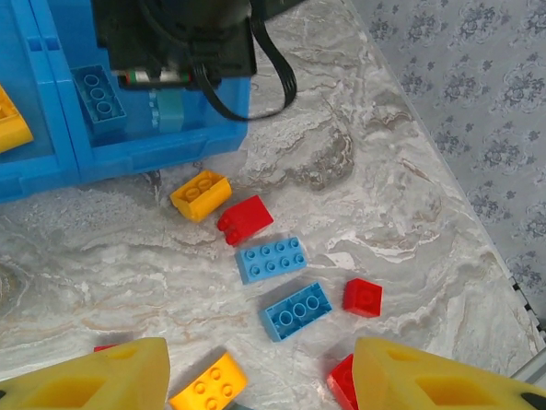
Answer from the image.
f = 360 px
Input: How far is the yellow brick from where the fingertips are? Use mm.
Output: Approx. 248 millimetres.
